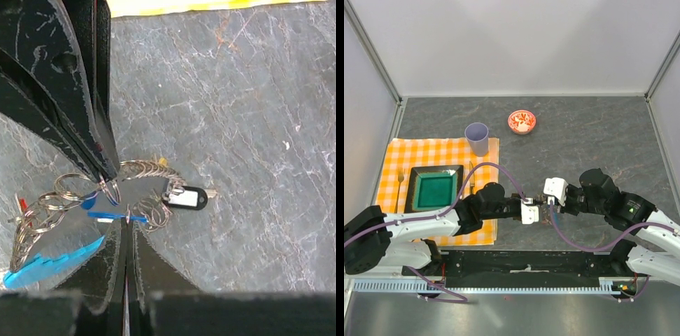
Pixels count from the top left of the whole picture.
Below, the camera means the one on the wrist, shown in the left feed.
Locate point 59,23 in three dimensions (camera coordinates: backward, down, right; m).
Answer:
(-0.087, -0.036, -0.027)

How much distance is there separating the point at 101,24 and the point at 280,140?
11.23 inches

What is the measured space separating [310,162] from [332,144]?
0.04 m

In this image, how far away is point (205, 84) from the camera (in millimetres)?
370

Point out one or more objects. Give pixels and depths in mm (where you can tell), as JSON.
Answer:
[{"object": "blue crescent fob", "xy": [48, 268]}, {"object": "yellowish tag", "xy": [161, 160]}, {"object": "black-and-white tag", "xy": [184, 199], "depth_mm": 340}]

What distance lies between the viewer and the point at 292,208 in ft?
1.29

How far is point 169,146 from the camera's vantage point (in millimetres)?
347

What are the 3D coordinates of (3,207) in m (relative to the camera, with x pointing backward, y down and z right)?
(-0.283, 0.033, -0.137)

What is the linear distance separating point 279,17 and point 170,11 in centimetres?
13.4

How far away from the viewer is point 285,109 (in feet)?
1.33

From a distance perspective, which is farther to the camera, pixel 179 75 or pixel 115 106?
pixel 179 75

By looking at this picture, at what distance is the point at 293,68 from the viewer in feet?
1.36

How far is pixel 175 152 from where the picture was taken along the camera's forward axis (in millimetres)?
349

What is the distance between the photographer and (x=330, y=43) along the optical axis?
44.0 centimetres

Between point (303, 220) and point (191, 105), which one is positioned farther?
point (303, 220)

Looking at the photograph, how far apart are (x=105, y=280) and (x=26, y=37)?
0.210ft

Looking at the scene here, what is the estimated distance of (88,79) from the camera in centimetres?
14.2
